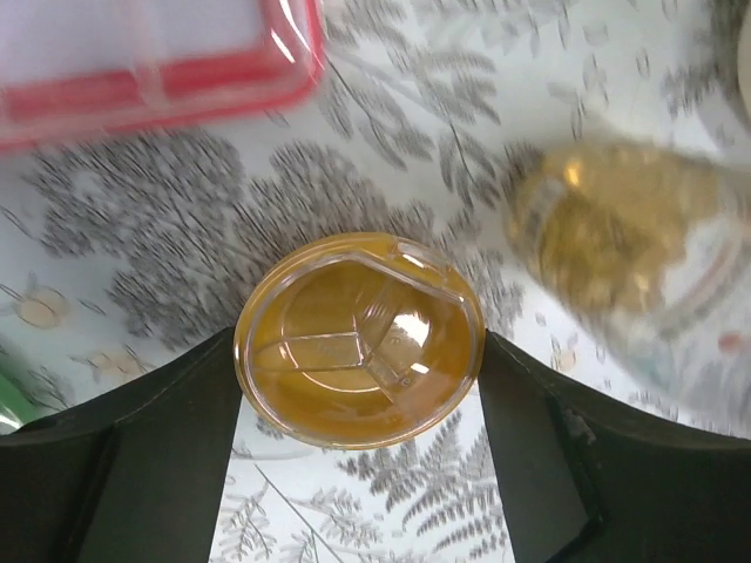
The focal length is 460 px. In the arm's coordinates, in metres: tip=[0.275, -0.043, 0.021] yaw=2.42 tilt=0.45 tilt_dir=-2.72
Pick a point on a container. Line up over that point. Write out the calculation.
Container: pixel (360, 333)
Going straight down, the gripper lands at: (362, 341)
Error right in the image: about -0.001 m
Error up in the image: about 0.006 m
Image right, in the arm's axes = (cos(yaw), sin(yaw)) = (cos(2.42), sin(2.42)) = (-0.751, 0.661)
Image up, in the arm's axes = (-sin(yaw), cos(yaw)) = (-0.661, -0.751)
Move = error right * image right + error up * image up = -0.001 * (-0.751, 0.661) + 0.006 * (-0.661, -0.751) = (-0.003, -0.005) m
Target = tip + move = (0.275, -0.043) + (-0.003, -0.005) = (0.272, -0.048) m
Distance to move = sqrt((-0.003)^2 + (-0.005)^2) = 0.006 m
Lined up before the move (within 0.02 m)? 0.006 < 0.02, so yes
